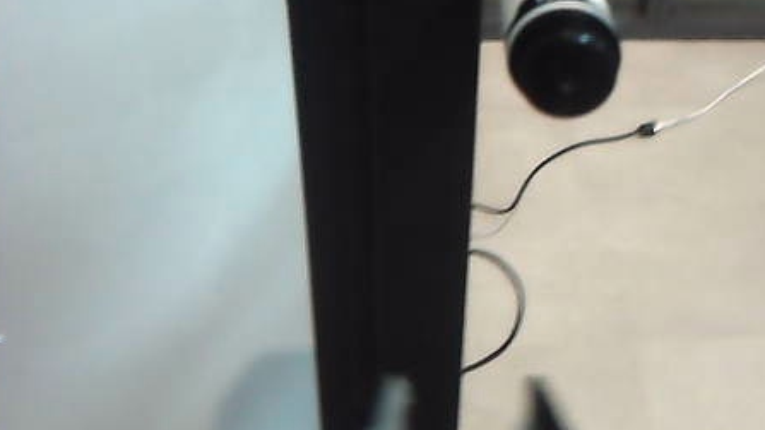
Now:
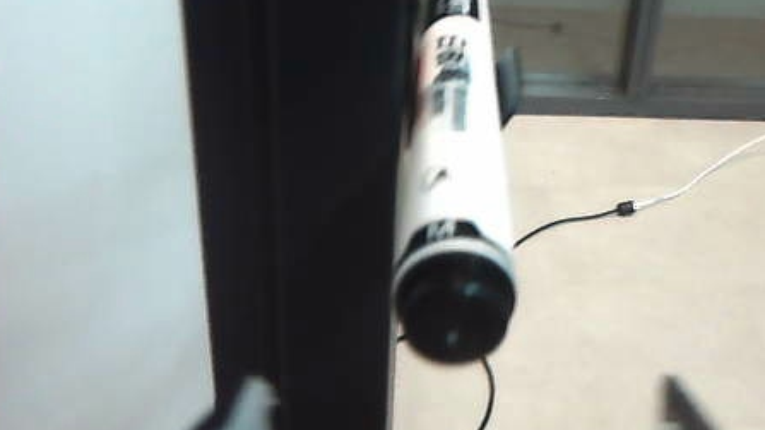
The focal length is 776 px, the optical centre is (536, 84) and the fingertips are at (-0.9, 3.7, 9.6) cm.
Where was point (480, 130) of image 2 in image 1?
out of view
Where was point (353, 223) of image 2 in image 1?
[445, 34]
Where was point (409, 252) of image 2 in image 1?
[520, 16]
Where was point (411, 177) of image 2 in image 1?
out of view
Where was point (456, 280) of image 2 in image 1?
[569, 32]
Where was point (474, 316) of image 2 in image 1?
[585, 68]
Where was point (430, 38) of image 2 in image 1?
out of view
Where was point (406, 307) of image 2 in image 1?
[522, 62]
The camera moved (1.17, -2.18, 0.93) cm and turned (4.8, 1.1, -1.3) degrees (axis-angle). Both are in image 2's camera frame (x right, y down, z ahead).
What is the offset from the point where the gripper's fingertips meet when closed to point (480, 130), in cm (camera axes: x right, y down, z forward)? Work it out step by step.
Same point in image 1: out of view, so can't triangulate
Depth ≈ 12.2 cm
Right of the camera = (x - centre x) × depth / focal length = (480 - 536) × 12.2 / 776 = -0.9 cm
Down from the camera = (y - centre y) × depth / focal length = (130 - 84) × 12.2 / 776 = 0.7 cm
From the fingertips = (right, down, depth) - fingertips = (-0.9, 0.7, 12.2) - (-0.9, 3.7, 9.6) = (0.0, -3.0, 2.6) cm
Between the fingers? no
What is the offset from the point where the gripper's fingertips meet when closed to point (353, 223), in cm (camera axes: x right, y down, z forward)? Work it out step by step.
Same point in image 1: (445, 34)
Lens distortion: small
Without the rotation = (445, 34) rotated by (-4.8, -1.1, 1.3) degrees = (430, 97)
Shift in y = 97 - 223 = -126 px
Pixels from centre = 97 - 84 = 13 px
Depth = (focal length × move down - pixels from centre × move ahead) / shift = (776 × (-2.18) - 13 × 0.93) / (-126) = (-1691.68 - 12.09) / (-126) = -1703.77 / (-126) = 13.5 cm
Right of the camera = (x - centre x) × depth / focal length = (353 - 536) × 13.5 / 776 = -3.2 cm
Down from the camera = (y - centre y) × depth / focal length = (223 - 84) × 13.5 / 776 = 2.4 cm
From the fingertips = (right, down, depth) - fingertips = (-3.2, 2.4, 13.5) - (-0.9, 3.7, 9.6) = (-2.3, -1.3, 3.9) cm
Between the fingers? no
